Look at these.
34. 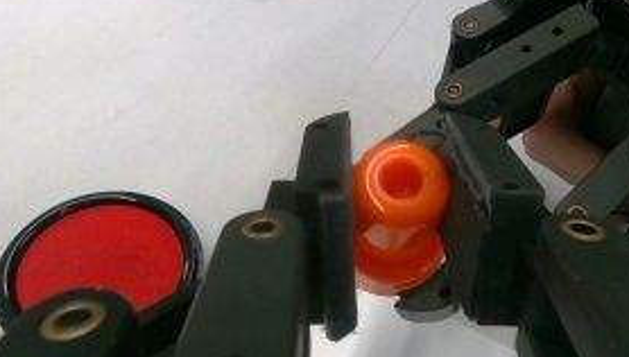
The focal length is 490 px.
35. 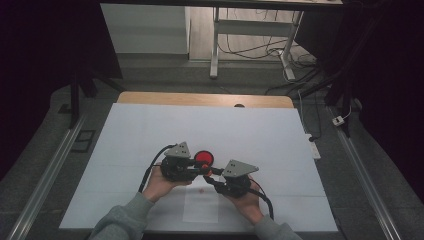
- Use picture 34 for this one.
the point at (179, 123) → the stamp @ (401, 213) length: 175 millimeters
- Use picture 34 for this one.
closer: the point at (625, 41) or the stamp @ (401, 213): the stamp @ (401, 213)
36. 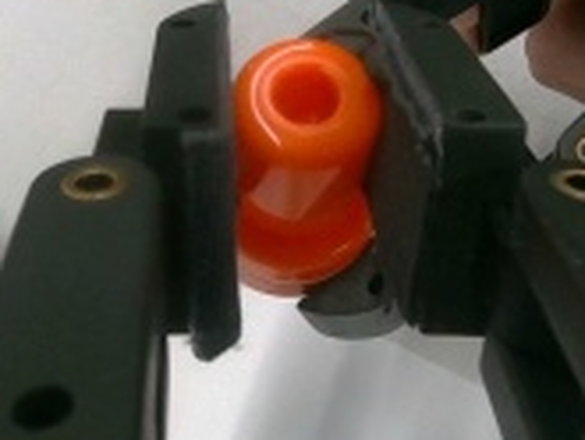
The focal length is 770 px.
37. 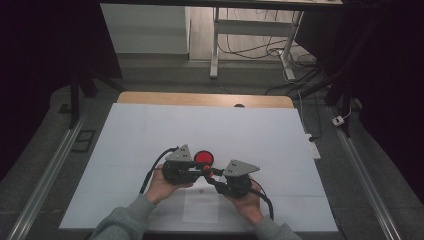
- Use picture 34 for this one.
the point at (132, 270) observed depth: 184 millimeters
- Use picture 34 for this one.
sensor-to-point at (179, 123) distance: 250 millimeters
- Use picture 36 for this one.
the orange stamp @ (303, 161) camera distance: 97 millimeters
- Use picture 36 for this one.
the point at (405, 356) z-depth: 203 millimeters
